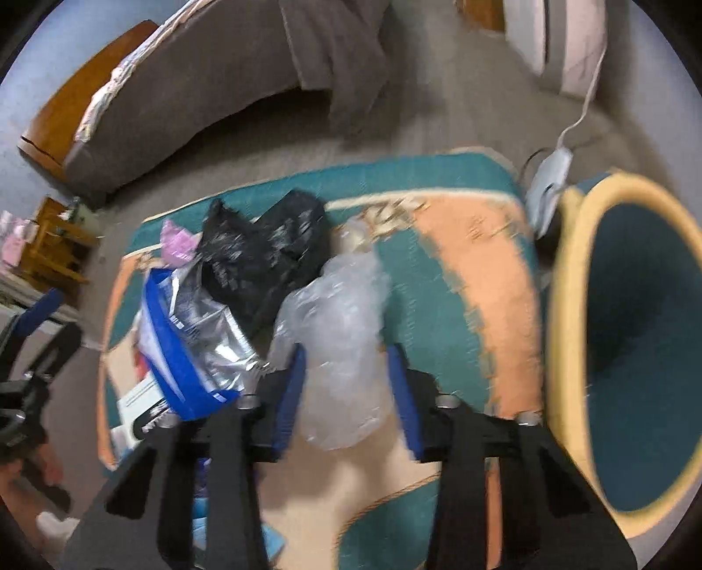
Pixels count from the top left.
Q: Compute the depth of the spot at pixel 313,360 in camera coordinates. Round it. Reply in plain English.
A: Its depth is about 5 in.
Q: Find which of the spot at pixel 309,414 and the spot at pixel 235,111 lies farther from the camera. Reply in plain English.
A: I think the spot at pixel 235,111.
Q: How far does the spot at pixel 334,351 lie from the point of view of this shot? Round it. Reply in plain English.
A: 5 in or so.
